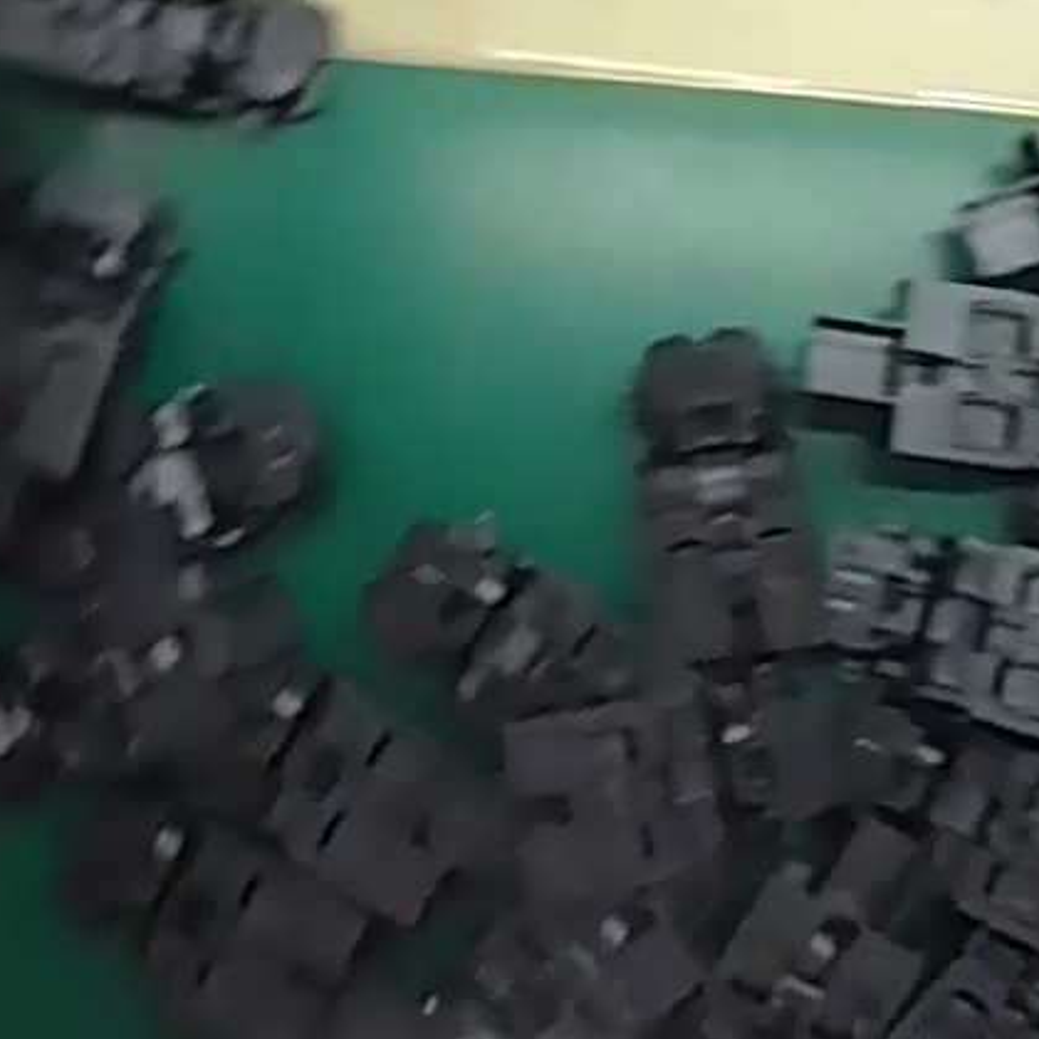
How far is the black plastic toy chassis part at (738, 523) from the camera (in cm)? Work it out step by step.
Edges: (686, 336), (748, 673)
Real span ≈ 8.7 cm
Span in the image = √((748 − 686)² + (673 − 336)²) = 343 px
Focal length ≈ 1520 px
Distance from the camera = focal length × real span / span in the image = 1520 × 8.7 / 343 = 38.6 cm
